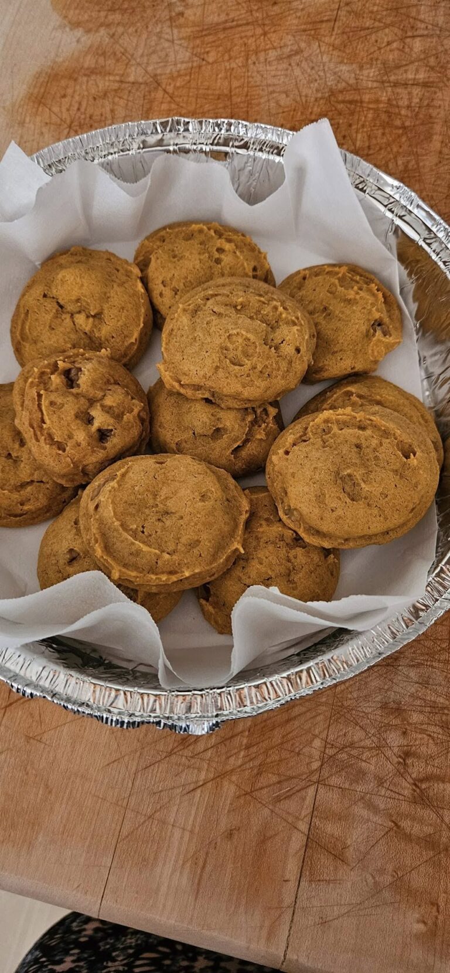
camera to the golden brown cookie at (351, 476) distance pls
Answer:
Around 40.9cm
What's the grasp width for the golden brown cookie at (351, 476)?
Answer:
Around 6.9cm
